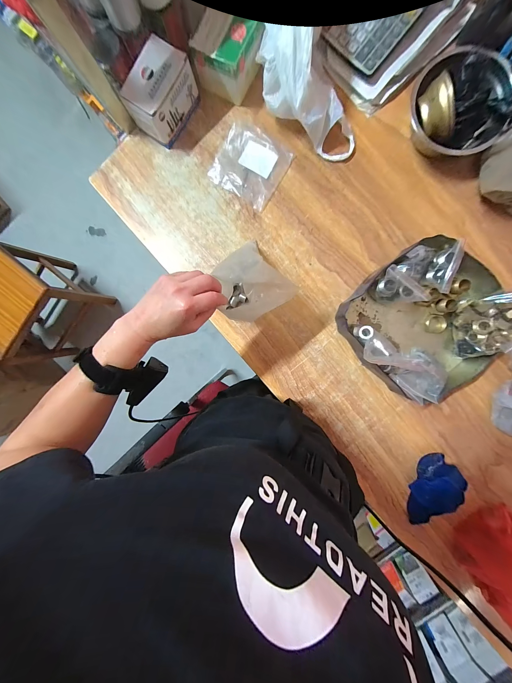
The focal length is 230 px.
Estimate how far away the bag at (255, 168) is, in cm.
47.9
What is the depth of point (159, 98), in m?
0.417
